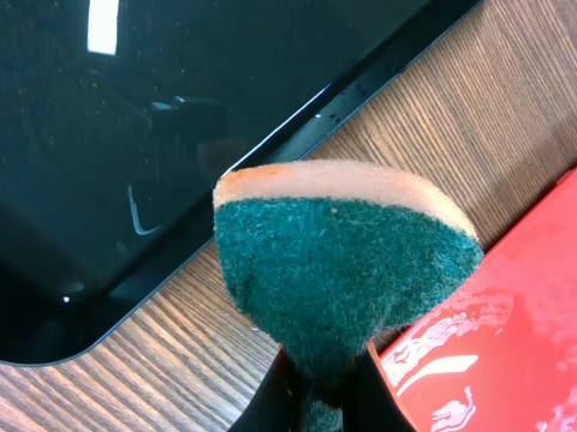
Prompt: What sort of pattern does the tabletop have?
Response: It has a streaky brown wood-grain pattern.

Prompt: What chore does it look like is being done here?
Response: Cleaning with a sponge

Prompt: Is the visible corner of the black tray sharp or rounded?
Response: The tray's visible corner is rounded.

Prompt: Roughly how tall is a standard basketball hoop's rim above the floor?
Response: A standard basketball rim is 10 feet, or about 3.05 metres, above the floor.

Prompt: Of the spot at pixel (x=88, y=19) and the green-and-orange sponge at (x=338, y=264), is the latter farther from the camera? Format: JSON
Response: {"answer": false}

